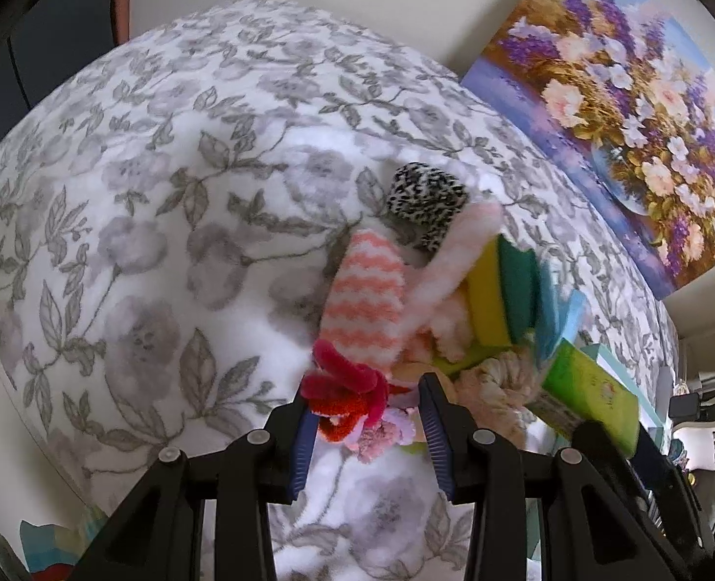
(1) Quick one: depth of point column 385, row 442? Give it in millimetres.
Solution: Approximately 121 mm.
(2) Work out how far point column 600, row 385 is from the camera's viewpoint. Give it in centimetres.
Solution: Estimated at 10.4 cm.
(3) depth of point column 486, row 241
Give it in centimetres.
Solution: Close to 18.0 cm.
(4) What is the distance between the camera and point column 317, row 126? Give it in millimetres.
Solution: Roughly 259 mm.
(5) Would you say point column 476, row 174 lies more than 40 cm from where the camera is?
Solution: Nope.
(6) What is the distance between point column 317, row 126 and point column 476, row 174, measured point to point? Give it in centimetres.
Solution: Just about 17.2 cm.
